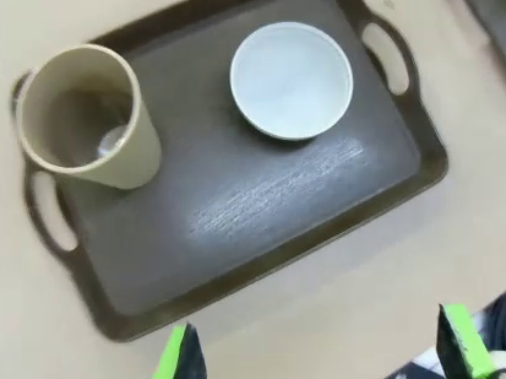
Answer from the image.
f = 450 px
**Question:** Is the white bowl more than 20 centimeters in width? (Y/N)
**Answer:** N

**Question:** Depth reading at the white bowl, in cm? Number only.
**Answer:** 44.3

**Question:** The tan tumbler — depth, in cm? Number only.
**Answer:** 36.8

